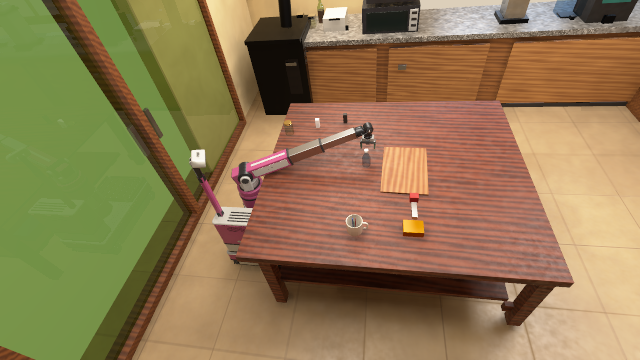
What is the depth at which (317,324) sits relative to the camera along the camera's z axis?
8.682 feet

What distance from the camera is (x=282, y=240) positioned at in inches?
86.38

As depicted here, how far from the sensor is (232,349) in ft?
8.48

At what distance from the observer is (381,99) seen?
4534mm

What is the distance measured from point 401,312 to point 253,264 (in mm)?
1366

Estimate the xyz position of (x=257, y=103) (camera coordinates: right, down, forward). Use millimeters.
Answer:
(-978, -1197, 5071)

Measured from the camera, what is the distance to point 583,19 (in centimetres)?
358.8

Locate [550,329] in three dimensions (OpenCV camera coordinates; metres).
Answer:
(1.732, 1.123, 2.434)

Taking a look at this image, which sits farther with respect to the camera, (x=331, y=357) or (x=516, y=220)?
(x=331, y=357)

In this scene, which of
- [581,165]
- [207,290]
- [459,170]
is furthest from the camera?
[581,165]

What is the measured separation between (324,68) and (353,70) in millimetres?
382

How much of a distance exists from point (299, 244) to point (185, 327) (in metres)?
1.43

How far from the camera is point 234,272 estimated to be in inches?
120.47

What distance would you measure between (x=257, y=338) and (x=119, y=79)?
226.7 centimetres

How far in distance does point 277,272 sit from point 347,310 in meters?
0.70

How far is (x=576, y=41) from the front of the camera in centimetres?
360.5

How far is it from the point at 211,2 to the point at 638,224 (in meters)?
4.93

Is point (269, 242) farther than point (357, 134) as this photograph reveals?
No

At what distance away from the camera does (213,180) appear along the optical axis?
3.85 m

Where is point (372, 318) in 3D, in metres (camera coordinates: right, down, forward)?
(0.426, 1.125, 2.631)

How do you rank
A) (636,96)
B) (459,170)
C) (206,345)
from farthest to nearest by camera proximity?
(636,96) > (206,345) > (459,170)

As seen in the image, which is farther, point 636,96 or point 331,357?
point 636,96

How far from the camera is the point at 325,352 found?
2495mm
